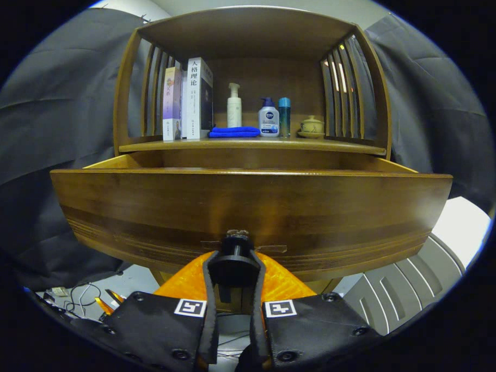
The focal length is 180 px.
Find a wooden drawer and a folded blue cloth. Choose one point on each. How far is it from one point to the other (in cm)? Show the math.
Wooden drawer: pixel (245, 209), depth ~ 14.3 cm
Folded blue cloth: pixel (234, 132), depth ~ 45.2 cm
Offset in the image plane ~ 17.7 cm
Depth offset = 45.2 - 14.3 = 30.9 cm
Distance = sqrt(offset in the image plane**2 + depth offset**2) = sqrt(17.7**2 + 30.9**2) = 35.6 cm
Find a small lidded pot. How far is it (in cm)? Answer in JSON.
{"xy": [311, 126], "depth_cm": 48.0}
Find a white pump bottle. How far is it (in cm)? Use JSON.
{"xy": [234, 106], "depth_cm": 48.2}
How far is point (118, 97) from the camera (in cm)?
26.8
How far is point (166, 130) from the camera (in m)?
0.415
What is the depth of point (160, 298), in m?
0.065
